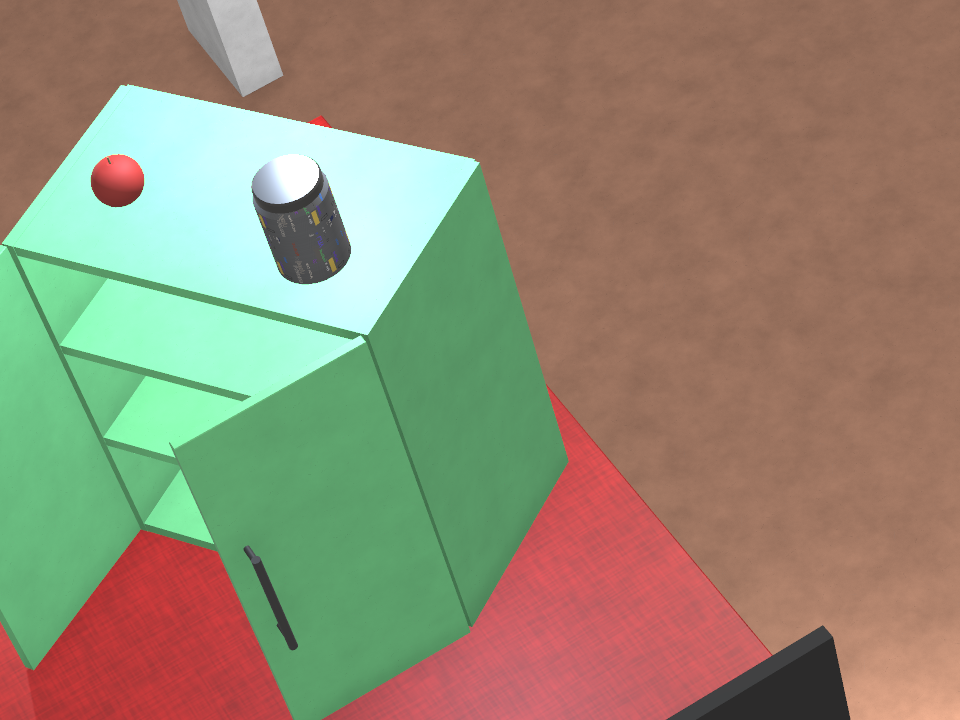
Euclidean distance pixel (559, 391) to the jar at (300, 219): 1.50 meters
point-to-point distance pixel (354, 280)–pixel (25, 618): 0.69 meters
direct distance pixel (38, 516)–pixel (477, 311): 0.61 meters
pixel (619, 517)–pixel (685, 254) distance: 1.19 meters
